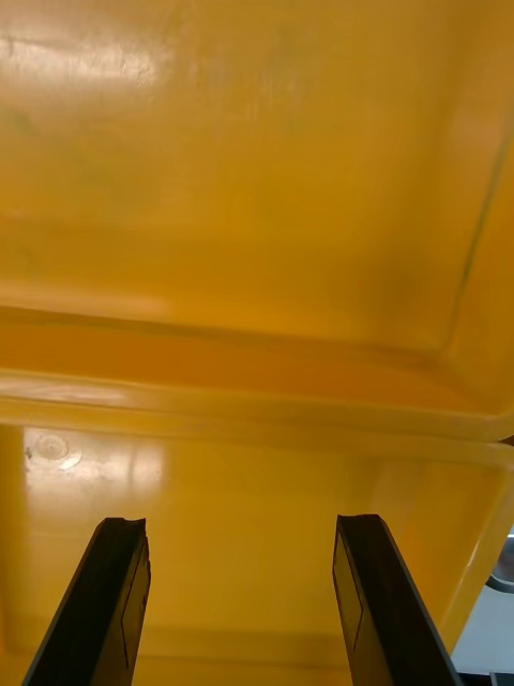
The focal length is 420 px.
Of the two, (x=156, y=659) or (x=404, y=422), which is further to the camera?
(x=156, y=659)

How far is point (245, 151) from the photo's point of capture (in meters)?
0.218

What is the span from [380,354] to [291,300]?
0.065 meters

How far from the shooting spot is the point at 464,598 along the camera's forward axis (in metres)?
0.244

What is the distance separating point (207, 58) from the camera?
0.203 metres

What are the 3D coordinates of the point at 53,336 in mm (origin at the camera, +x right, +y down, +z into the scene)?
(-105, 2, 228)

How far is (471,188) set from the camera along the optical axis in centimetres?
22.7

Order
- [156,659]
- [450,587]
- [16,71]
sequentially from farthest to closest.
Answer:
[156,659] → [450,587] → [16,71]

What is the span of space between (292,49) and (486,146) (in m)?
0.113

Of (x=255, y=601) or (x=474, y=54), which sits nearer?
(x=474, y=54)

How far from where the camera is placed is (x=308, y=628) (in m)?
0.350

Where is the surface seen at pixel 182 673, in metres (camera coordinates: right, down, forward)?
(-0.054, 0.286, 0.349)

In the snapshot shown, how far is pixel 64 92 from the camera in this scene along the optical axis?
0.675 feet

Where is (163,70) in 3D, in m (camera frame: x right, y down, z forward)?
(-0.041, -0.128, 0.204)

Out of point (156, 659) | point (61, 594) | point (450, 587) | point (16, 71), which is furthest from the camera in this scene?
point (156, 659)

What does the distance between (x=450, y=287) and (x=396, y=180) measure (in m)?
0.071

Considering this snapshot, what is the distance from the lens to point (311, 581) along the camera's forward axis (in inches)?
13.00

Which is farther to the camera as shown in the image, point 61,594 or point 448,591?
point 61,594

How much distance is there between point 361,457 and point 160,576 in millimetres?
182

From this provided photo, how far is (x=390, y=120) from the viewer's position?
0.705ft

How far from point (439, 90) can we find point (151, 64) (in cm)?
14.4

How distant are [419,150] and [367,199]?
0.116 ft

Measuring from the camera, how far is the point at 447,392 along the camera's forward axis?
218 mm
